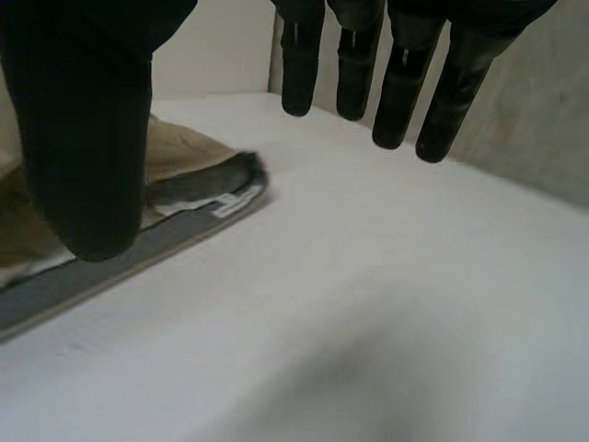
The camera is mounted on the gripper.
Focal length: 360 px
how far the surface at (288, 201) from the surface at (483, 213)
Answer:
0.281 meters
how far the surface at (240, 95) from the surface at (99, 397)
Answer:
0.817 meters
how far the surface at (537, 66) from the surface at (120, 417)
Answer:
0.705 meters
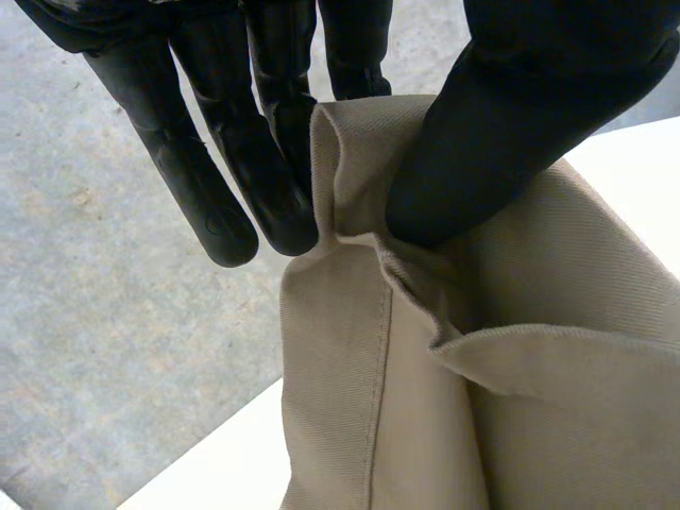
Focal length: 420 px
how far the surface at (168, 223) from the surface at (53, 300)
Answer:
0.192 meters
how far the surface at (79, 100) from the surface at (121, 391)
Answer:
0.433 meters
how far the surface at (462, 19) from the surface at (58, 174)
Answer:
0.754 meters
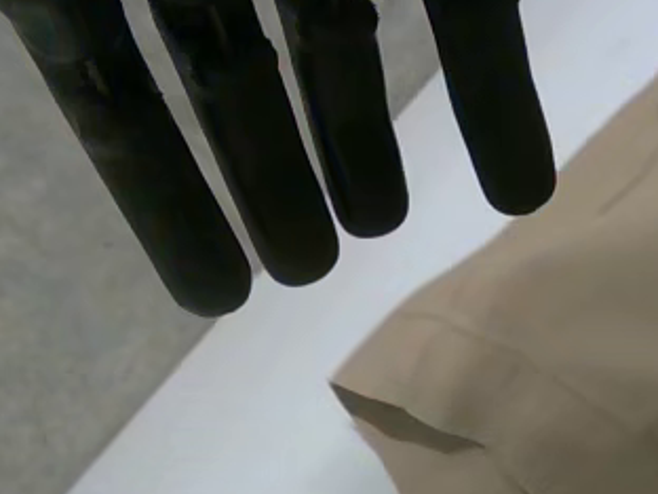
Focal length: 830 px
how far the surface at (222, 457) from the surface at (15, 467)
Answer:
0.202 meters
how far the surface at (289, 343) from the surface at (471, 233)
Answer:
0.126 meters
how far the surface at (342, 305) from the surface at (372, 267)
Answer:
0.028 meters
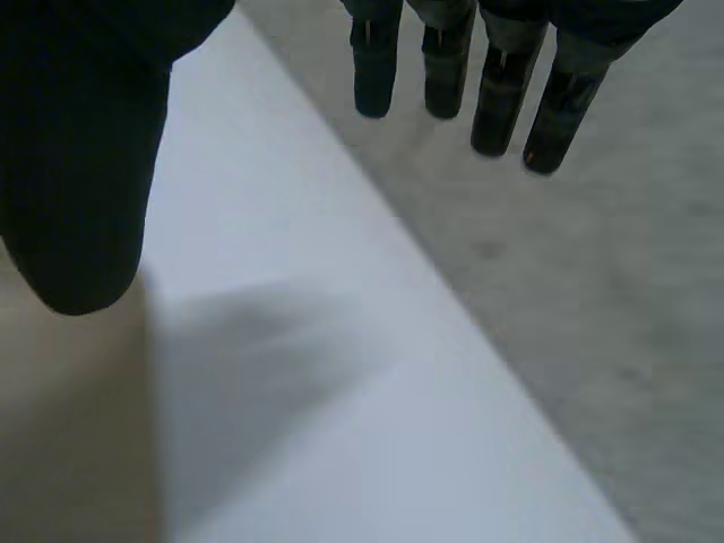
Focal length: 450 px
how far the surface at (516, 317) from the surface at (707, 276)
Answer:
0.192 meters
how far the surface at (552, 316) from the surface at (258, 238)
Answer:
0.358 meters
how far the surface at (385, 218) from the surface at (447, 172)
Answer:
0.098 meters
